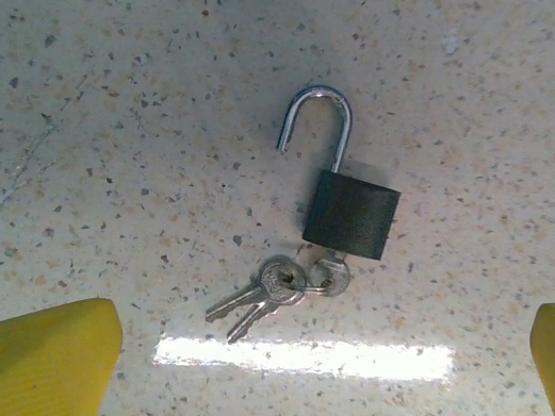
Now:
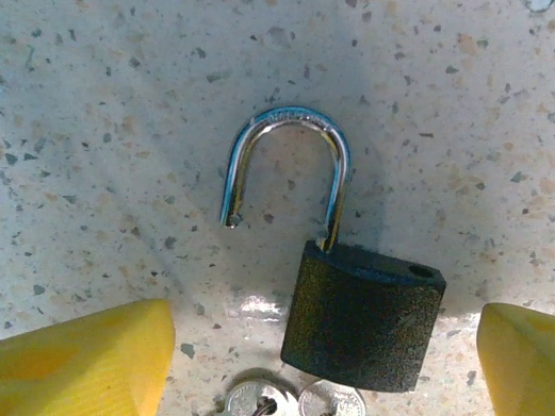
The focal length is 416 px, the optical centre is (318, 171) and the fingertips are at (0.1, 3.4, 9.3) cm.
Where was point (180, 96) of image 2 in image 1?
[255, 77]
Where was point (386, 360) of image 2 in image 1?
[367, 236]
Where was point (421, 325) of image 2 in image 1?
[387, 215]
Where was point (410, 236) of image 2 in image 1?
[379, 172]
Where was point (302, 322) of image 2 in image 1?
[318, 213]
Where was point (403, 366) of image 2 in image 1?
[375, 241]
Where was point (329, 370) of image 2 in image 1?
[333, 242]
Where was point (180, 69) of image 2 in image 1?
[257, 61]
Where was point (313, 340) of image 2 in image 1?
[325, 223]
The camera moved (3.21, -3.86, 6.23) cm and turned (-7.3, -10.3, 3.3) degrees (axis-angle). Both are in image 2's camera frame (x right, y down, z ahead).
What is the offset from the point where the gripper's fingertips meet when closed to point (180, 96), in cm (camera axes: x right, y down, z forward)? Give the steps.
Same point in image 1: (255, 77)
Lens distortion: small
Corrected for the turn = (255, 77) rotated by (7.3, 10.3, -3.3) degrees = (322, 23)
Shift in x = 322 - 180 = 142 px
Pixels from centre = 322 - 318 = 4 px
Depth = (focal length × move right - pixels from centre × move ahead) / shift = (416 × 3.21 - 4 × 6.23) / 142 = (1335.36 - 24.92) / 142 = 1310.44 / 142 = 9.2 cm
Right of the camera = (x - centre x) × depth / focal length = (180 - 318) × 9.2 / 416 = -3.1 cm
Down from the camera = (y - centre y) × depth / focal length = (96 - 171) × 9.2 / 416 = -1.7 cm
From the fingertips = (right, down, depth) - fingertips = (-3.1, -1.7, 9.2) - (0.1, 3.4, 9.3) = (-3.2, -5.1, -0.1) cm
Between the fingers? no
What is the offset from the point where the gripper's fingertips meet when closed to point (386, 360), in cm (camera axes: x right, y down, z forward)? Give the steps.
Same point in image 1: (367, 236)
Lens distortion: small
Corrected for the turn = (367, 236) rotated by (7.3, 10.3, -3.3) degrees = (447, 179)
Shift in y = 179 - 360 = -181 px
Pixels from centre = 179 - 171 = 8 px
Depth = (focal length × move down - pixels from centre × move ahead) / shift = (416 × (-3.86) - 8 × 6.23) / (-181) = (-1605.76 - 49.84) / (-181) = -1655.6 / (-181) = 9.1 cm
Right of the camera = (x - centre x) × depth / focal length = (386 - 318) × 9.1 / 416 = 1.5 cm
Down from the camera = (y - centre y) × depth / focal length = (360 - 171) × 9.1 / 416 = 4.1 cm
From the fingertips = (right, down, depth) - fingertips = (1.5, 4.1, 9.1) - (0.1, 3.4, 9.3) = (1.4, 0.7, -0.2) cm
Between the fingers? yes
